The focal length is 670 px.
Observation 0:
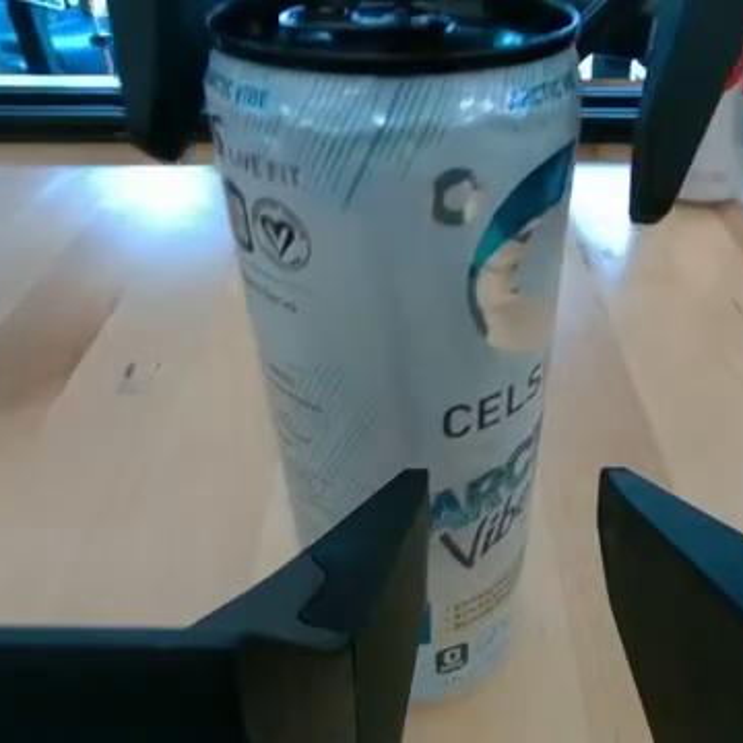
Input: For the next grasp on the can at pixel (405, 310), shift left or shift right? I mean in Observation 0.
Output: left
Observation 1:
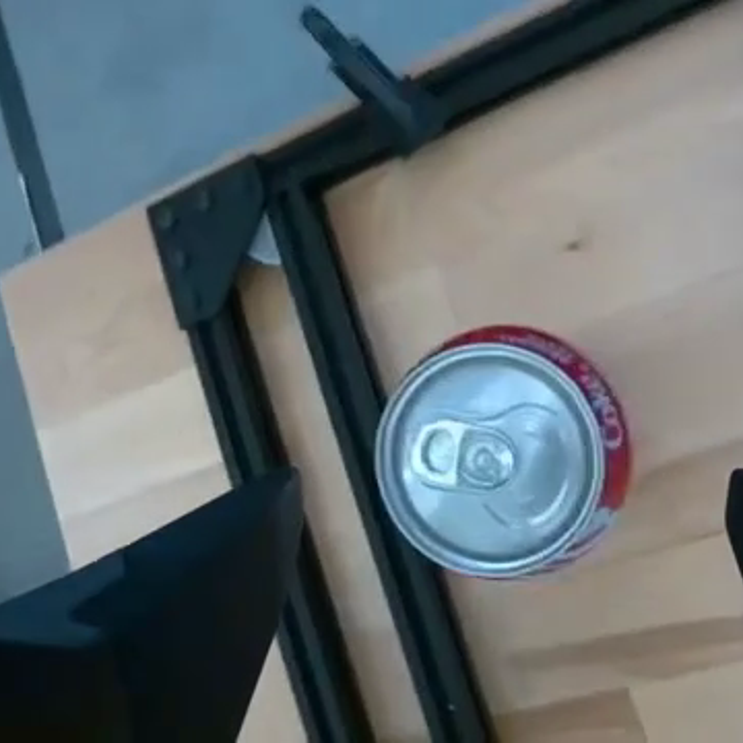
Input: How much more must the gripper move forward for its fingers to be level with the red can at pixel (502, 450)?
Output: around 4.7 cm
